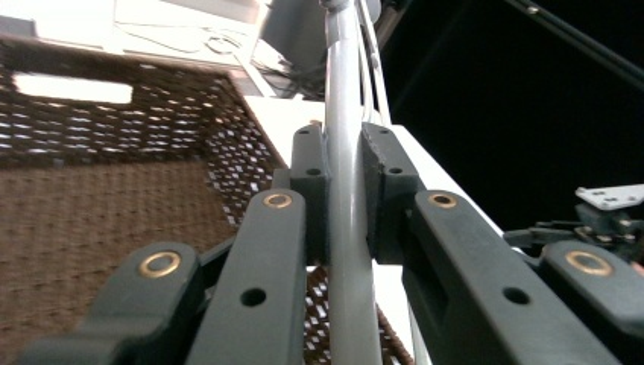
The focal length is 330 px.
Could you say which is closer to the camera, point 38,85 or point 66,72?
point 66,72

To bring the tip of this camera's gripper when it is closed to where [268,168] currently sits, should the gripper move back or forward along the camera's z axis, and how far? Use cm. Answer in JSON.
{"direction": "forward", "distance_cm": 19.3}

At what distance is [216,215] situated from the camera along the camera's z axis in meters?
0.36

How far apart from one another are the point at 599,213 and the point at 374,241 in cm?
45.3

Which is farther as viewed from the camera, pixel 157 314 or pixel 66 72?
pixel 66 72

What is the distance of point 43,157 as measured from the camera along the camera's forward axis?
30.4cm

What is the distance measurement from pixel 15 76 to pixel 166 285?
0.31 metres

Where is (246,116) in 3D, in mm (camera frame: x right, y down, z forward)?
(-74, -65, 324)

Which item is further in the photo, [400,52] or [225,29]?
[225,29]

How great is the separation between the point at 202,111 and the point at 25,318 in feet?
0.77

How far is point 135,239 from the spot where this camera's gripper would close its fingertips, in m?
0.26

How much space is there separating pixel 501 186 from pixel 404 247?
1.18 m

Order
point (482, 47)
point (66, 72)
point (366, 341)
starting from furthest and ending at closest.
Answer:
point (482, 47)
point (66, 72)
point (366, 341)

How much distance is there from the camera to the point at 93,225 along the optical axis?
28.6cm

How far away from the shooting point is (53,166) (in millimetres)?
306

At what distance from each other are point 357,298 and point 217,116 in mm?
323

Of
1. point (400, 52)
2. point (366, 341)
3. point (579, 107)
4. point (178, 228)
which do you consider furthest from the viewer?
point (400, 52)

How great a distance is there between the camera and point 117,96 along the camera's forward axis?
0.31 m

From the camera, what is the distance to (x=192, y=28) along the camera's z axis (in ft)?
6.29

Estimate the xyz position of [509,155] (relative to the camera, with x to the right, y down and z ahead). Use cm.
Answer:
(62.0, -8.9, 108.5)

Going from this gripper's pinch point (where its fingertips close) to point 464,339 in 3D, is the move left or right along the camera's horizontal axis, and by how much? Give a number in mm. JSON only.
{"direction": "right", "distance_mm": 20}

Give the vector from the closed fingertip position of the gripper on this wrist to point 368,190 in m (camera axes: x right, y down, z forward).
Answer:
(0.009, 0.007, -0.008)

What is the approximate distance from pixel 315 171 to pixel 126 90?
299 millimetres

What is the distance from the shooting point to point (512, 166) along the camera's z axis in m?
1.08

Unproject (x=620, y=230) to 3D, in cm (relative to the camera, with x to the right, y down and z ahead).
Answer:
(35.2, 5.6, 38.6)

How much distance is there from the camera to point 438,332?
0.228 feet

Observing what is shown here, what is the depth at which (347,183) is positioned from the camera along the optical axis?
102 millimetres
